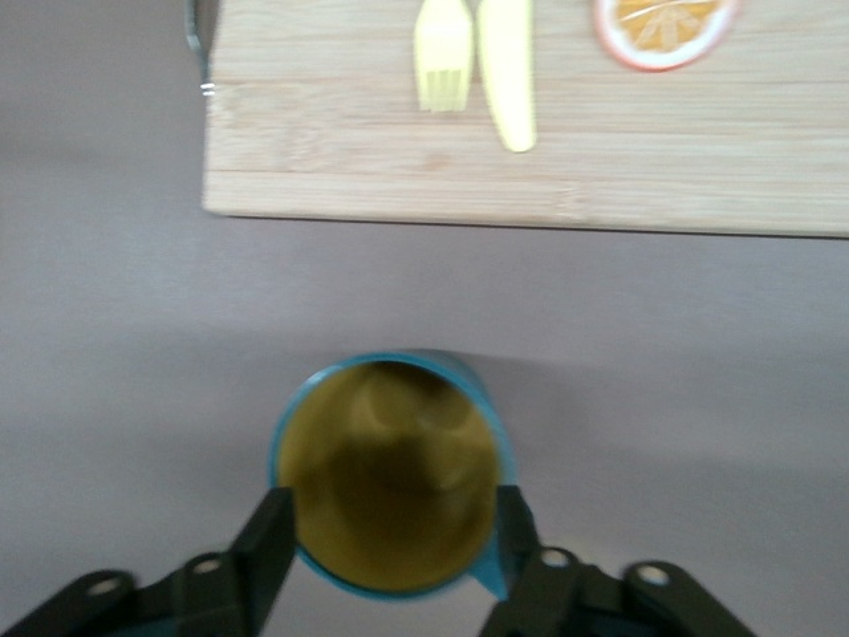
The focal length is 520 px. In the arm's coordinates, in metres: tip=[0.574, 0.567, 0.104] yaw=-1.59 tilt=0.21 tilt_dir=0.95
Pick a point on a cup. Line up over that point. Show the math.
Cup: pixel (393, 454)
Where the gripper would land: (433, 444)
Offset right in the image ~ -0.020 m
Offset up in the image ~ -0.004 m
Image right, in the arm's axes = (cos(yaw), sin(yaw)) = (cos(-1.59), sin(-1.59)) = (-0.019, -1.000)
Image up, in the arm's axes = (-sin(yaw), cos(yaw)) = (1.000, -0.019)
Move = offset right * image right + offset up * image up = -0.020 * (-0.019, -1.000) + (-0.004) * (1.000, -0.019) = (-0.004, 0.020) m
Goal = tip + move = (0.574, 0.567) + (-0.004, 0.020) = (0.570, 0.587) m
Distance to move = sqrt((-0.004)**2 + 0.020**2) = 0.02040 m
Lined up already (within 0.02 m)? 0.02040 >= 0.02, so no
